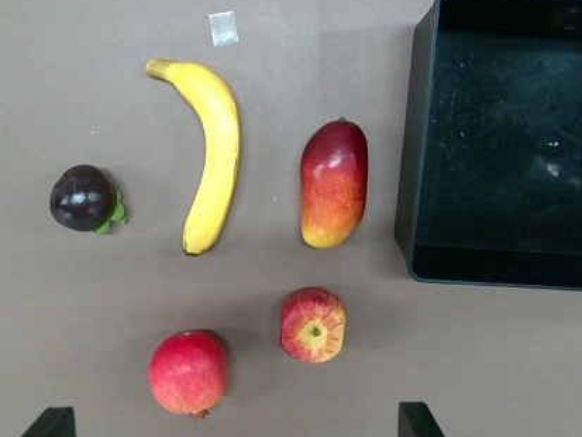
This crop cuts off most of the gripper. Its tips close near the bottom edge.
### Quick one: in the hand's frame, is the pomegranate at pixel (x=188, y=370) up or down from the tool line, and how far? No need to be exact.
Down: 12 cm

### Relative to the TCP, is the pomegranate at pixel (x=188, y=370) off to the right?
No

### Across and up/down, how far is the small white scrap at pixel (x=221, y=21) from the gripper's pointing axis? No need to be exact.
Left: 4 cm; up: 21 cm

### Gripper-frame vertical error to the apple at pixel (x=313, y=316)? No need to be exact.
Down: 7 cm

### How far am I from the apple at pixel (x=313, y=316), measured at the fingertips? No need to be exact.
About 35 cm

